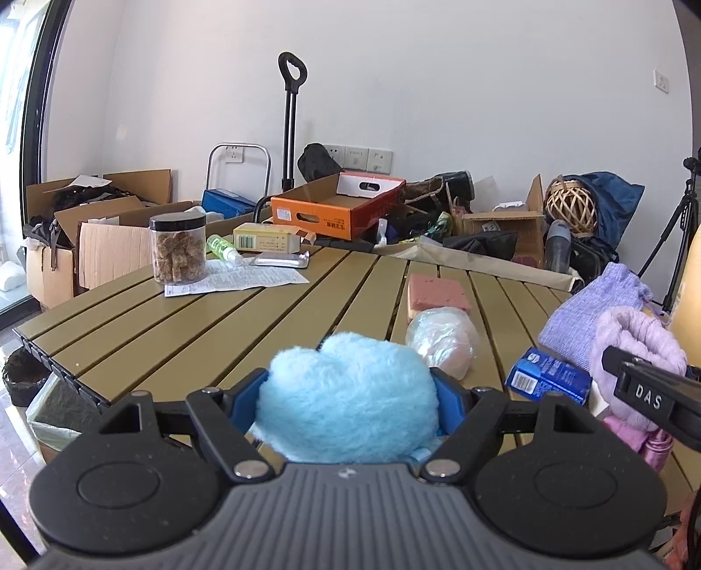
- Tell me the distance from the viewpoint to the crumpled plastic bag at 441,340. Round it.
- around 0.25 m
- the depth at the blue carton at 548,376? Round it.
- around 0.24 m
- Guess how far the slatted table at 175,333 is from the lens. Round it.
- around 0.30 m
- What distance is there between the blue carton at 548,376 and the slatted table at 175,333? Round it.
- around 0.36 m
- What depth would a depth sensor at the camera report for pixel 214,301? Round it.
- around 0.39 m
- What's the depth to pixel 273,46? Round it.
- around 1.04 m
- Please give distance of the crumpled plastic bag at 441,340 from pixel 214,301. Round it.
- around 0.28 m
